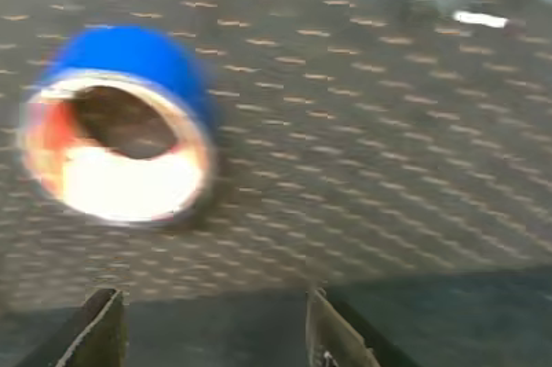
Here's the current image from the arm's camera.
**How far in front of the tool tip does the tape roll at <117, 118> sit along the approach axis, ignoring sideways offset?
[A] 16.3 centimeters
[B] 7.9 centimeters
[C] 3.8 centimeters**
A

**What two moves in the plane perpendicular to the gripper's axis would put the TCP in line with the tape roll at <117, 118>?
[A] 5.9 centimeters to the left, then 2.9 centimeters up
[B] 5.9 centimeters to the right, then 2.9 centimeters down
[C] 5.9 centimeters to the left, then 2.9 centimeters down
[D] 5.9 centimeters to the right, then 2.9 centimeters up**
C

